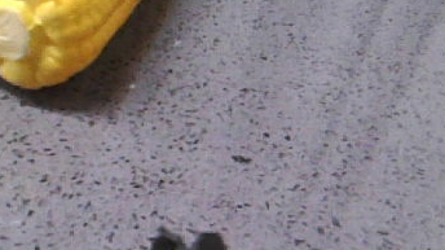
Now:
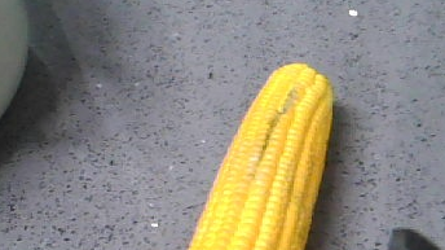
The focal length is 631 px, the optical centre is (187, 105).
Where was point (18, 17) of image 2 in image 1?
out of view
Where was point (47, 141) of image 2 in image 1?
out of view
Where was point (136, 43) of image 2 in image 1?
out of view
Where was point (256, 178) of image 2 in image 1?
out of view
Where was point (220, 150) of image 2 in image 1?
out of view
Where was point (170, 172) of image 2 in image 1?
out of view
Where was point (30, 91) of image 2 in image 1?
out of view
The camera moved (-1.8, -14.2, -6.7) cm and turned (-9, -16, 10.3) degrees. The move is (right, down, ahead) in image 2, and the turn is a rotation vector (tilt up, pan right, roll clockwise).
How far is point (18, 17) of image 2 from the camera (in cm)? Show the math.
In image 1: out of view, so can't triangulate
Depth by eye ≈ 38.1 cm
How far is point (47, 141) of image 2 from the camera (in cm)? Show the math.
In image 1: out of view, so can't triangulate
Depth by eye ≈ 38.5 cm
